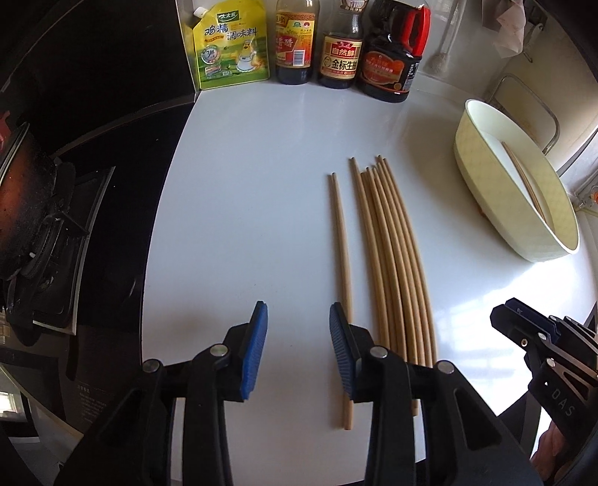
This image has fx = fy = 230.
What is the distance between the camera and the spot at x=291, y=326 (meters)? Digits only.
0.172

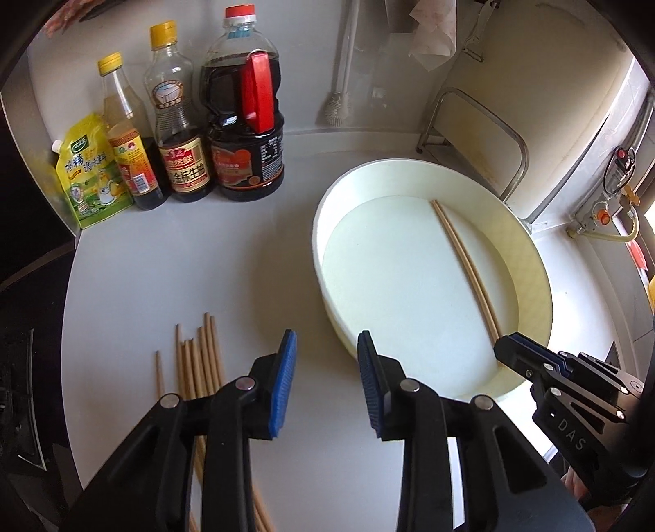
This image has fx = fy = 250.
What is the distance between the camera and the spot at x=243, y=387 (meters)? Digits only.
0.075

